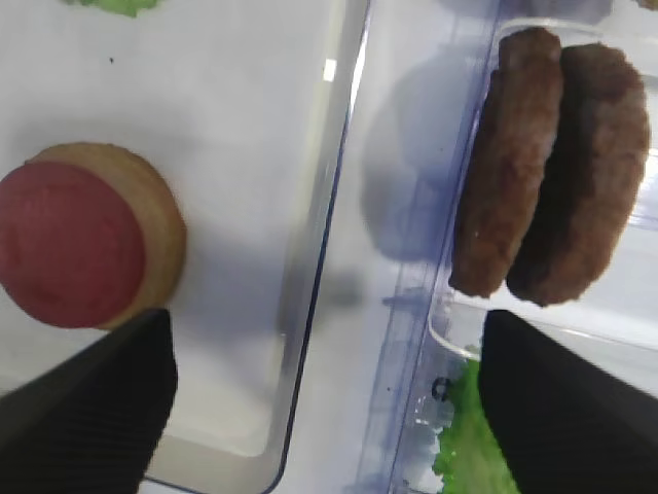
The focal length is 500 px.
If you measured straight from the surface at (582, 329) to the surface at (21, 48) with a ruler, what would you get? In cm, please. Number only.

31.4

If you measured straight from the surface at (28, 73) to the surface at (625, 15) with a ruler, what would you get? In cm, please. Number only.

28.7

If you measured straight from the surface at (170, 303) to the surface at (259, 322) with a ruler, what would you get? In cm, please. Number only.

5.0

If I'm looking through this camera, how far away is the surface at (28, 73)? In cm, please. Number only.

26.2

